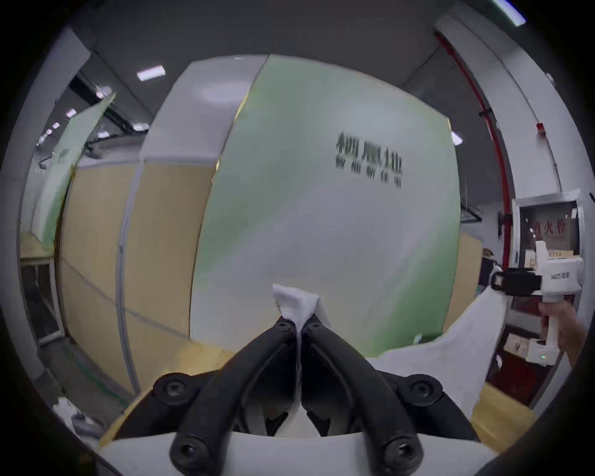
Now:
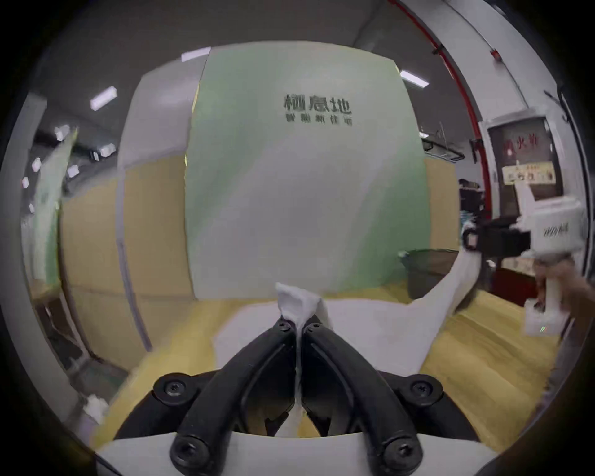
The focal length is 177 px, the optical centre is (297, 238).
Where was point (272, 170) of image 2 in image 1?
[306, 222]
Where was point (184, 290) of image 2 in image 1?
[180, 320]
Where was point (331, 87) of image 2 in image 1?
[385, 136]
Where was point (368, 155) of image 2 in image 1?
[409, 224]
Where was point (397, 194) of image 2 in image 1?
[427, 270]
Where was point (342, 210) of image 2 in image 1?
[370, 281]
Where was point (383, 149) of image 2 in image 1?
[425, 219]
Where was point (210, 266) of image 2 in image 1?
[214, 306]
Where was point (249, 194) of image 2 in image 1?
[275, 244]
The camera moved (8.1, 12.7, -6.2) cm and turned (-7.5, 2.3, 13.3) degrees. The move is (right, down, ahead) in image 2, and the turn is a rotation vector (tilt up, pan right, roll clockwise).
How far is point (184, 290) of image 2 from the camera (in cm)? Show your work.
Match in image 1: (180, 320)
Lens distortion: too large to triangulate
Estimated depth ≈ 63.8 cm
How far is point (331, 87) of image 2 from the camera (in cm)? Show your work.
Match in image 1: (385, 136)
Lens distortion: too large to triangulate
Estimated depth ≈ 61.5 cm
